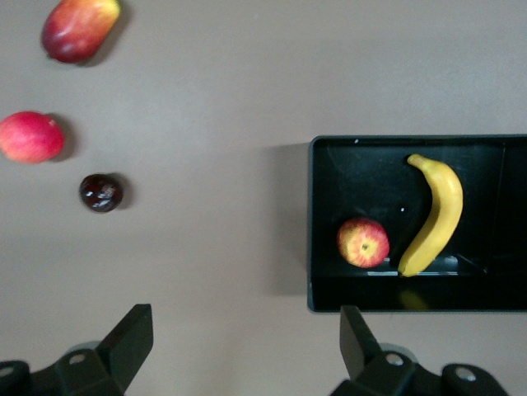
Right or left: which way would the apple need to move to be horizontally centred in the frame?
Left.
width of the apple less than 100 millimeters? (Y/N)
Y.
